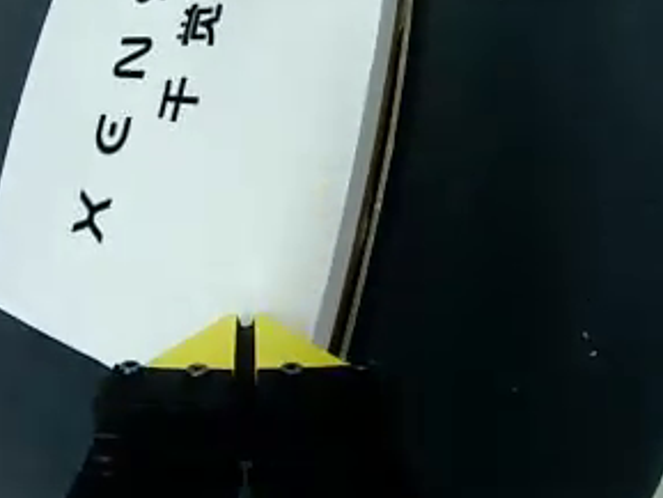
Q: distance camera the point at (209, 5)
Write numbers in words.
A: Twelve centimetres.
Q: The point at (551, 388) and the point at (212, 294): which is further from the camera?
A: The point at (551, 388).
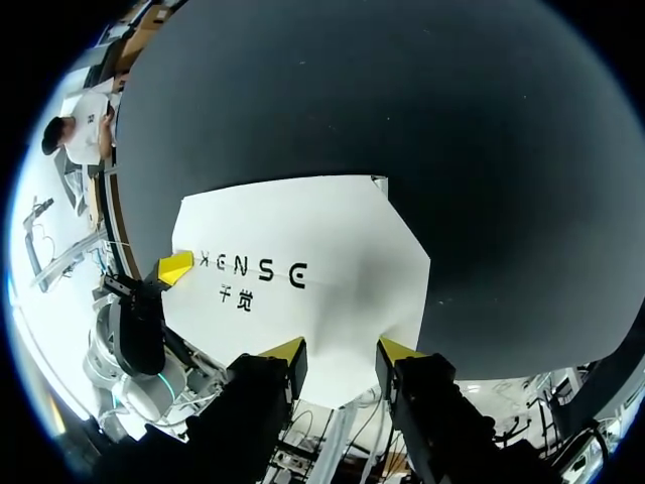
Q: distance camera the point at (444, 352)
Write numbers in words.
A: Nineteen centimetres.
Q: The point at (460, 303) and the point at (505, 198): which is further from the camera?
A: The point at (460, 303).
